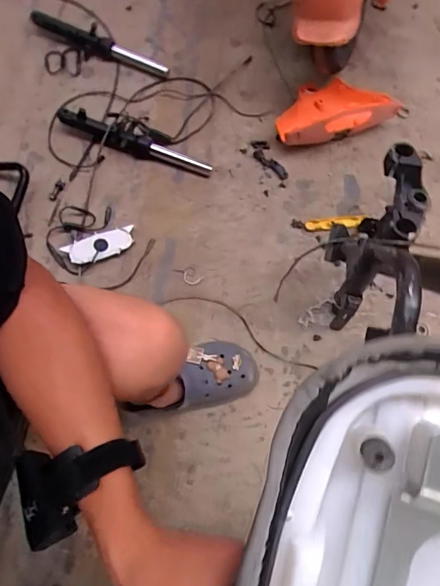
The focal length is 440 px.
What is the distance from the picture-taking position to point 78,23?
1.08 metres

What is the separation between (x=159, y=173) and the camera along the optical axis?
3.273ft

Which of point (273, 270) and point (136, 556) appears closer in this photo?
point (136, 556)

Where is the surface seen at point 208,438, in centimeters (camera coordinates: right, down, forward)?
(-2.2, 26.6, 82.3)

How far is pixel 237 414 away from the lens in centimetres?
84.2

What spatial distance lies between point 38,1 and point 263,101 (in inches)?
24.50

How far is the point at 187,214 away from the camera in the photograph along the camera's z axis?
0.98 meters

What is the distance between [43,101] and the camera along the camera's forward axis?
102.0cm

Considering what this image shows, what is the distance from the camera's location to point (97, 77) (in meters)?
1.08

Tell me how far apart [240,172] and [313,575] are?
888mm

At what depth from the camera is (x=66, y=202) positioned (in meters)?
0.94

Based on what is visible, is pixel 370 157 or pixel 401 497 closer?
pixel 401 497

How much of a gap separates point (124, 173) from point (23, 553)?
29.34 inches

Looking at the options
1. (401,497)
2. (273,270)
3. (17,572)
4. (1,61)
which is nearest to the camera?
(401,497)

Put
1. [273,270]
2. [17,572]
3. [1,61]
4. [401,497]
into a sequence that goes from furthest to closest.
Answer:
[1,61] > [273,270] > [17,572] > [401,497]

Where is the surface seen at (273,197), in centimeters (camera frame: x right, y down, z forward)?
(12.3, -22.1, 101.7)

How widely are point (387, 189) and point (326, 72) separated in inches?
14.49

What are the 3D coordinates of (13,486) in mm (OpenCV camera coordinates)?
(-358, 336, 785)

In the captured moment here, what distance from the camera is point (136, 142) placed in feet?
3.28

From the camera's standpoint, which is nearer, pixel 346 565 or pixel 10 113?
pixel 346 565

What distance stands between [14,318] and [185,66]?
99.7 centimetres

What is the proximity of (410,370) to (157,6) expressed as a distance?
117.6 centimetres

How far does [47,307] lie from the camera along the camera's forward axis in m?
0.36
